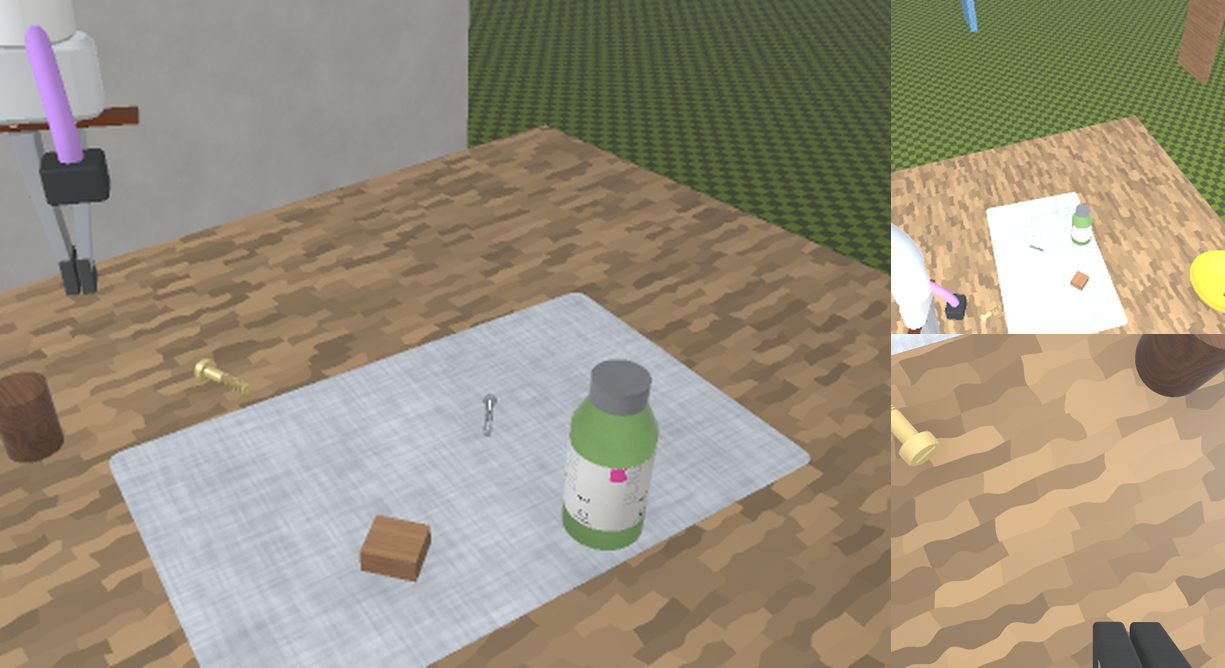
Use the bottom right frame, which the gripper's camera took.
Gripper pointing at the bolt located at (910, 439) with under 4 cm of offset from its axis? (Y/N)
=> N.
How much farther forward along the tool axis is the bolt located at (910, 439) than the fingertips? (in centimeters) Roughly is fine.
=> About 3 cm.
